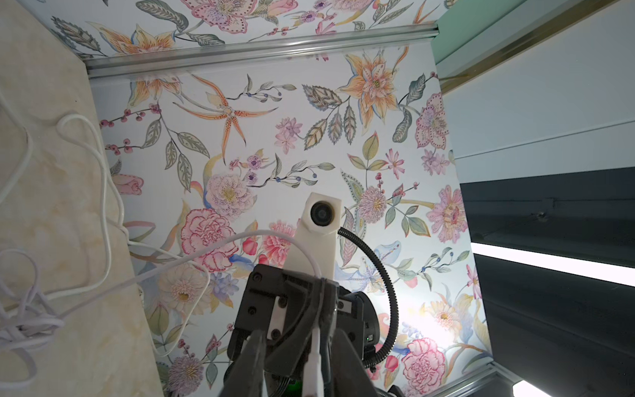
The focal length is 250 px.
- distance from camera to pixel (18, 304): 24 cm
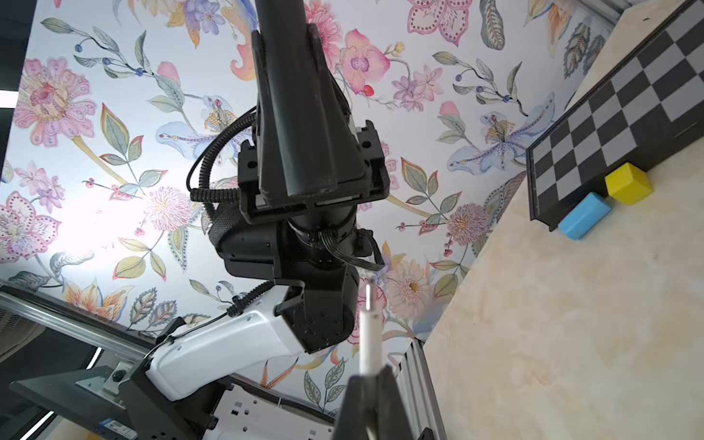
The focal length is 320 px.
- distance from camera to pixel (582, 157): 41 cm
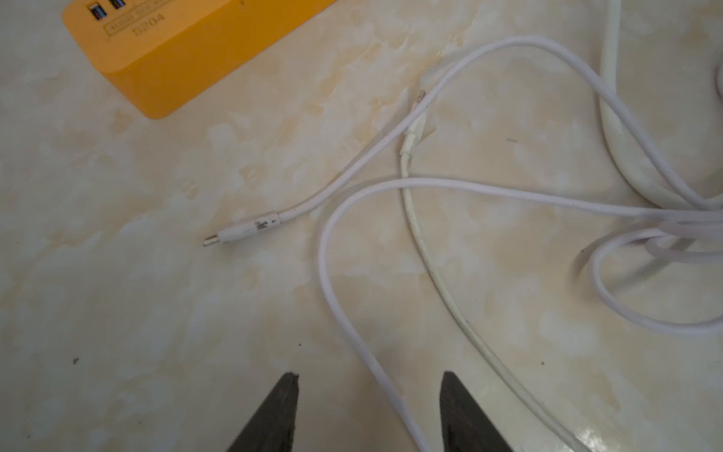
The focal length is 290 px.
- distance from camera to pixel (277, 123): 15 cm
